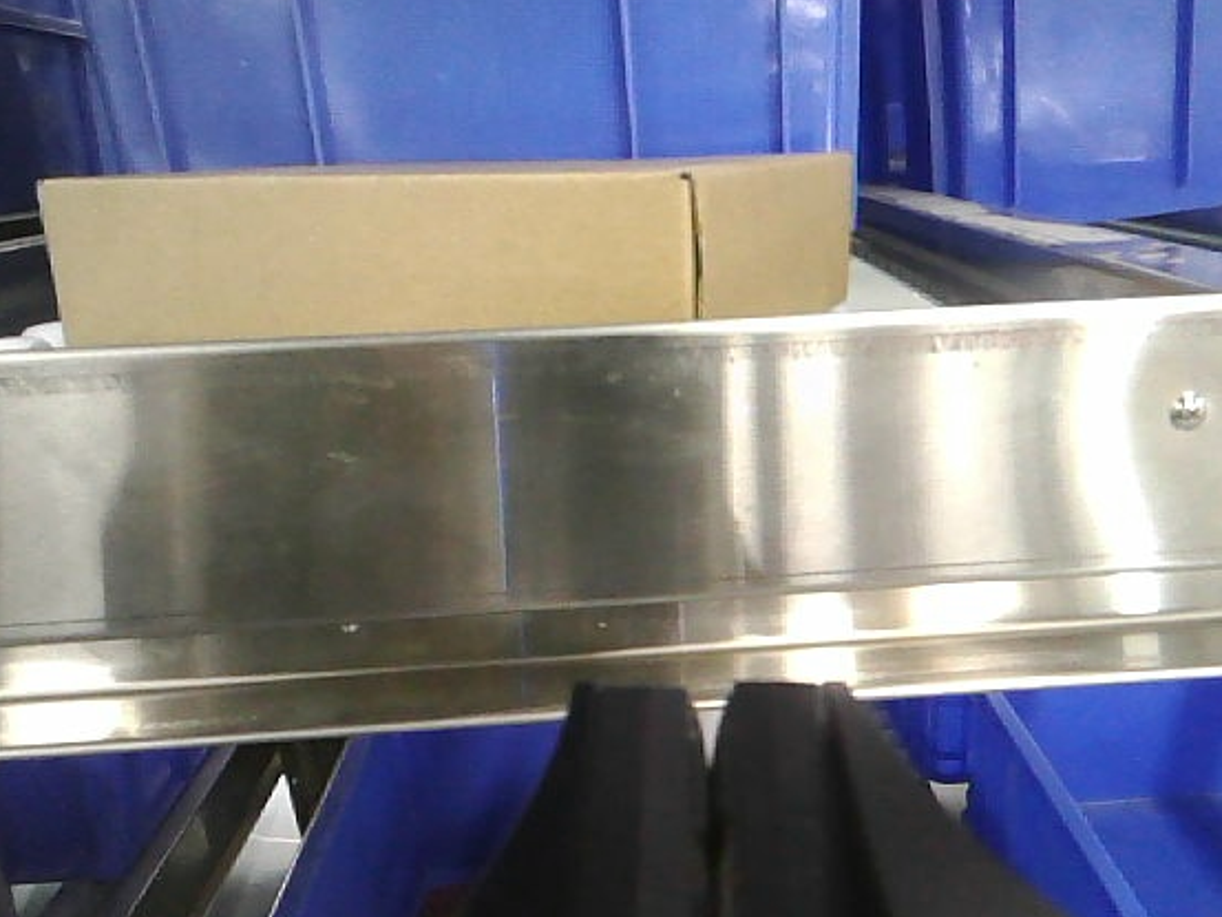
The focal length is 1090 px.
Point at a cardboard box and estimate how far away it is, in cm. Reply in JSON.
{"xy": [445, 250], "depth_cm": 29.4}
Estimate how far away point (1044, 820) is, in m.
0.738
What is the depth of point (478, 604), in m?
0.255
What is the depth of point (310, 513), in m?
0.245
